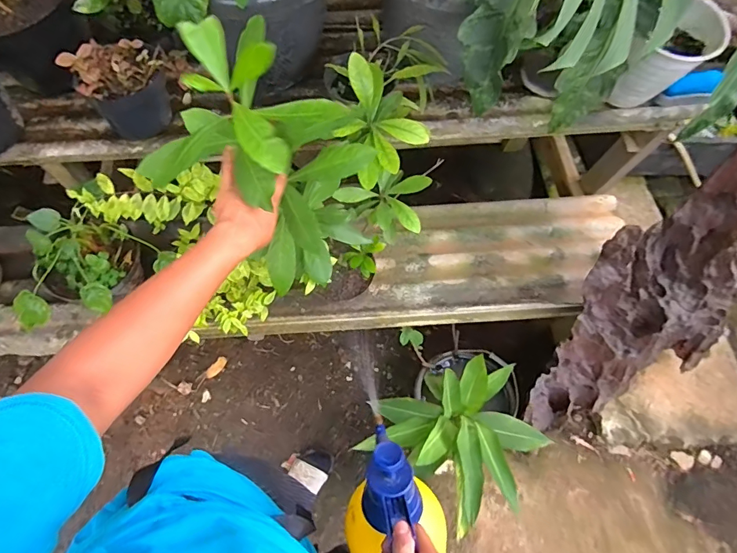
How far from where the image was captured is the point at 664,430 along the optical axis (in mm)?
1509

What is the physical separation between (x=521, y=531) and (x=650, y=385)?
0.674 m

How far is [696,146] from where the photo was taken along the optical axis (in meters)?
1.742

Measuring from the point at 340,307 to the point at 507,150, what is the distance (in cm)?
115.4

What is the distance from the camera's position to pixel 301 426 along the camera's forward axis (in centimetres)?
141.9

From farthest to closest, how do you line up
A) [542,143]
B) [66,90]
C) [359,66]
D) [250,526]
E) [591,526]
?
[542,143]
[591,526]
[66,90]
[359,66]
[250,526]

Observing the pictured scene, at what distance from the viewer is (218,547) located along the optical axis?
35.1cm

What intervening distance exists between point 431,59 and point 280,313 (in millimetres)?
687

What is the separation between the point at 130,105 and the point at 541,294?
1.095 metres

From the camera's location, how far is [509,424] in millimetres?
1104

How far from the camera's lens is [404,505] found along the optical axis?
0.494 meters

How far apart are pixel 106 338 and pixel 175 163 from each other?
25.7cm

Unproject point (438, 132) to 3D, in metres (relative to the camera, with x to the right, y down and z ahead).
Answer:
(0.157, -0.333, 1.023)

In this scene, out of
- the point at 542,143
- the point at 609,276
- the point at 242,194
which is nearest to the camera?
the point at 242,194

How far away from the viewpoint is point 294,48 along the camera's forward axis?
0.868 m

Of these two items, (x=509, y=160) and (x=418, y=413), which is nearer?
(x=418, y=413)

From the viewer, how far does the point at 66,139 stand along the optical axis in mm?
919

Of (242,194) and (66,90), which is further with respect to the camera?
(66,90)

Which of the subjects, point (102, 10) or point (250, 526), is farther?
point (102, 10)

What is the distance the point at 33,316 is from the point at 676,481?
6.121 ft

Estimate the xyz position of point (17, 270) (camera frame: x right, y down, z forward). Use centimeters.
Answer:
(-98.0, -1.6, 112.0)

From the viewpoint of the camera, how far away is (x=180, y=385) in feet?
4.712

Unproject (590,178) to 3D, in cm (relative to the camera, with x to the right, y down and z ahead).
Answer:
(64.3, -28.7, 134.3)
